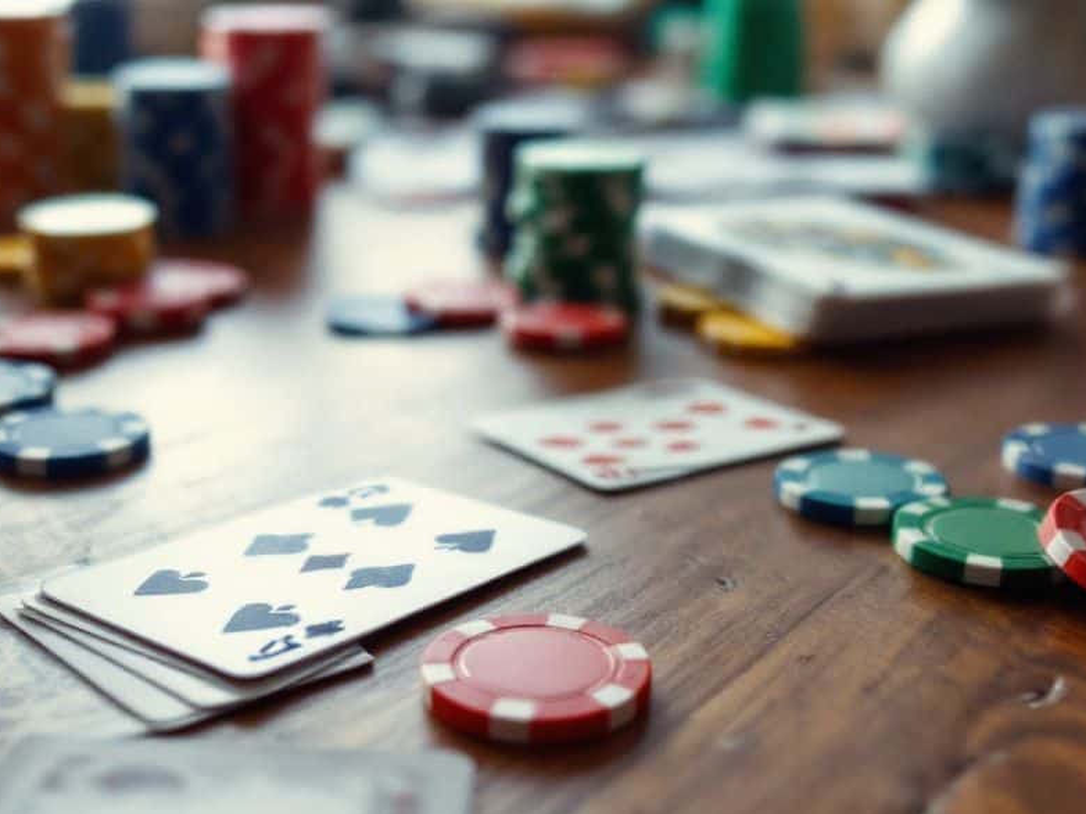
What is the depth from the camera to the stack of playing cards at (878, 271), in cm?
51.6
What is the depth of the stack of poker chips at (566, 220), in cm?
51.4
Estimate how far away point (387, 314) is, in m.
0.517
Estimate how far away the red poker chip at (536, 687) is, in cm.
29.7
